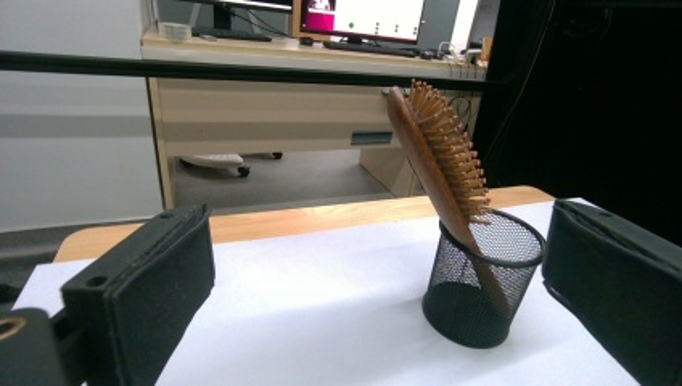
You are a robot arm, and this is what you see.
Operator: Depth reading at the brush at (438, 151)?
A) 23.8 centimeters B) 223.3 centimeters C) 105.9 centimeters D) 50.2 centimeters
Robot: A
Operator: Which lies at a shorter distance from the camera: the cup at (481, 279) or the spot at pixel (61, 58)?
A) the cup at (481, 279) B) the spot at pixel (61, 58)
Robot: A
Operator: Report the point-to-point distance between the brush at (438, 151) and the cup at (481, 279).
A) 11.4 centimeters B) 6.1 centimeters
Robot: A
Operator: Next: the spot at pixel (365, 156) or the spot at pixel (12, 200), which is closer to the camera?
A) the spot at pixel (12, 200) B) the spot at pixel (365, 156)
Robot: A
